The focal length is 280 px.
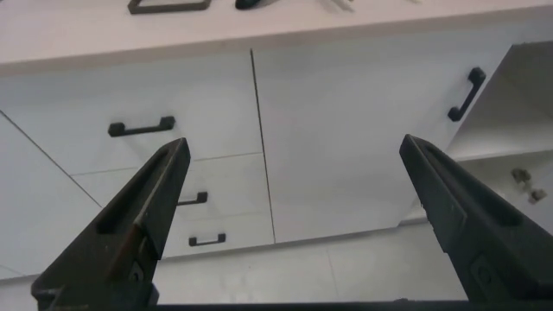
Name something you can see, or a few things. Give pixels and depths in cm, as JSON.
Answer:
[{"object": "white drawers", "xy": [142, 130], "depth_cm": 45.4}]

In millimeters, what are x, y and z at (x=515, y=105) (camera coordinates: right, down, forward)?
(708, -158, 831)

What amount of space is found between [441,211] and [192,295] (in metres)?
0.980

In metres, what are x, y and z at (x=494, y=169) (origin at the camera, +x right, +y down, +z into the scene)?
(0.737, 0.036, 0.946)

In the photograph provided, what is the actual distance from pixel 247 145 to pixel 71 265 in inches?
18.63

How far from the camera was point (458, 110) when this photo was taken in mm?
520

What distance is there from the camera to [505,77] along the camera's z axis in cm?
86.5

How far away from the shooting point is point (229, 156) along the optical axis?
556mm

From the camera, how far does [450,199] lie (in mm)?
90

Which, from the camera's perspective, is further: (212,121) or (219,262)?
(219,262)

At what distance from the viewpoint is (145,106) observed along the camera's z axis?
440 millimetres

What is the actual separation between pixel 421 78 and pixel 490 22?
0.110 metres

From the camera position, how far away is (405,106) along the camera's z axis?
50.8cm

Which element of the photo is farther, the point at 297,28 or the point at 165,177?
the point at 297,28

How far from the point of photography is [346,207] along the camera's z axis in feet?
2.556

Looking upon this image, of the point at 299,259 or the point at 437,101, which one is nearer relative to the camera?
the point at 437,101

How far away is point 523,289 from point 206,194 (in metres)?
0.617

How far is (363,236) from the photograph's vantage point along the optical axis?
3.321ft
